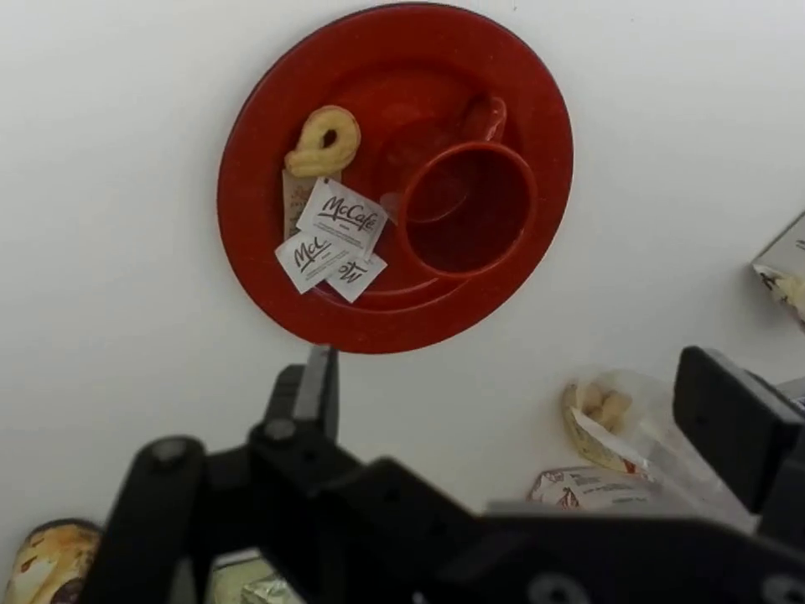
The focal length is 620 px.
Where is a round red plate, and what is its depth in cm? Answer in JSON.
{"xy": [388, 332], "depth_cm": 50.9}
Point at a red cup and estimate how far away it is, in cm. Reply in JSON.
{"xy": [517, 214], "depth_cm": 40.7}
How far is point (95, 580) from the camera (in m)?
0.081
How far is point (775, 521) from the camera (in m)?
0.087
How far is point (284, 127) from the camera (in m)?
0.404
